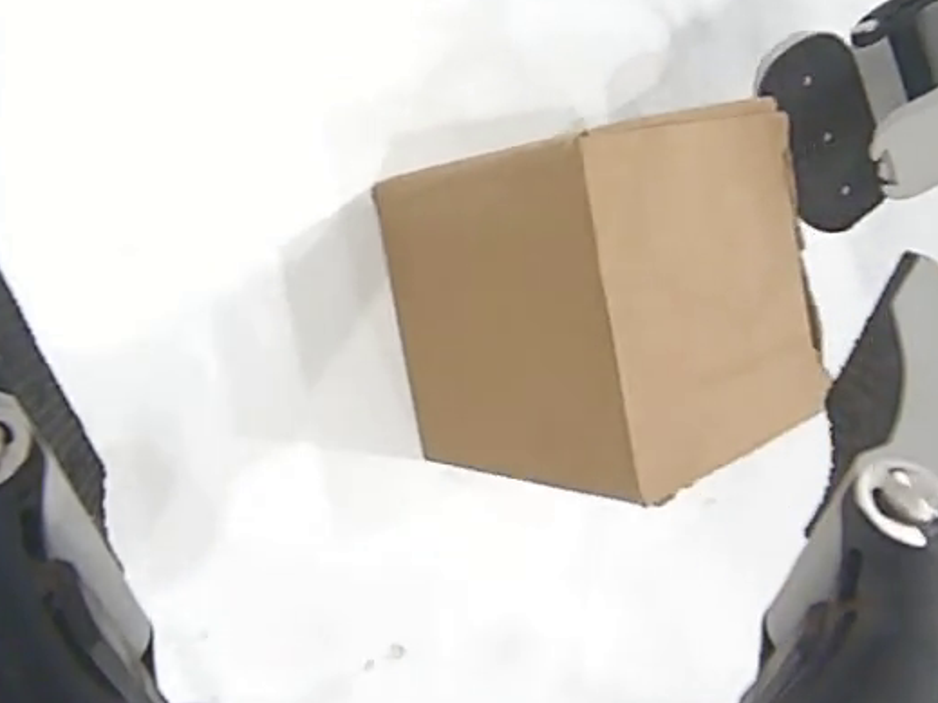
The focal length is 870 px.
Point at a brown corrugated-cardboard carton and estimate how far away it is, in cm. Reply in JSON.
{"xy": [600, 300], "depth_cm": 18.3}
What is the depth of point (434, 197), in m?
0.222
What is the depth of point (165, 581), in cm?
20.1
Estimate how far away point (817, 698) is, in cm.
6.6
